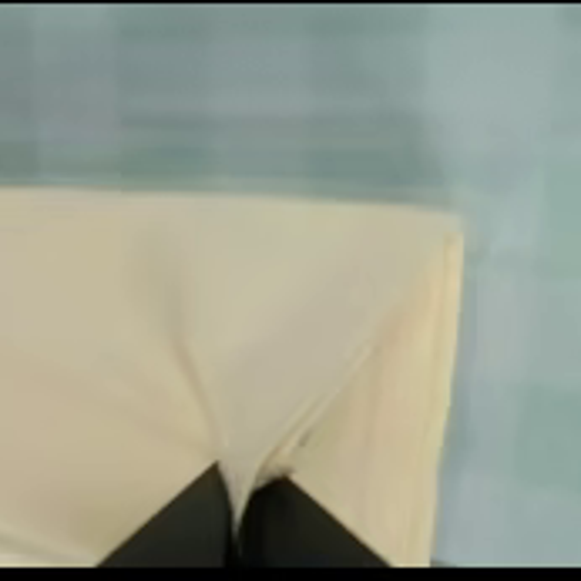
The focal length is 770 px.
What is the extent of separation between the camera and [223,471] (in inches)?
7.10

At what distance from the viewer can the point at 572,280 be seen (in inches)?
10.48

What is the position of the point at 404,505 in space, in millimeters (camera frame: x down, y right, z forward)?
(84, 45, 302)

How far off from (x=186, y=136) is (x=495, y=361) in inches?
5.67

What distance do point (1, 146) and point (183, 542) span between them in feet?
0.818

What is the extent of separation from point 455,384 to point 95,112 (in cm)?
17.9

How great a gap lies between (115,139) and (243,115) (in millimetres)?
58

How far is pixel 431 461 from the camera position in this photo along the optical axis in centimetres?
30.0

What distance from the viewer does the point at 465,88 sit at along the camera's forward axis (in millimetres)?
262

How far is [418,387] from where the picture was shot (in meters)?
0.294

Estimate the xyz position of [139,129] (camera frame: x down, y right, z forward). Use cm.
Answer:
(-6.5, -6.1, 30.8)

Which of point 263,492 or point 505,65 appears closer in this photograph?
point 263,492

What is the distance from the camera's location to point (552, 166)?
0.852 ft

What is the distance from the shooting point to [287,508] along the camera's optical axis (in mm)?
156

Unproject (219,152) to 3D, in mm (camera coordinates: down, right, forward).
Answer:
(-53, -27, 299)

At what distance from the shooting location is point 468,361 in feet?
0.938

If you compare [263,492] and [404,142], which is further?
[404,142]

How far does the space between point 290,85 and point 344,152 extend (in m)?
0.031

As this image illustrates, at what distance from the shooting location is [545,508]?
290 millimetres

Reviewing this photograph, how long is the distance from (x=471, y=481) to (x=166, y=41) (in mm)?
204

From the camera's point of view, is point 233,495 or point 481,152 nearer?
point 233,495
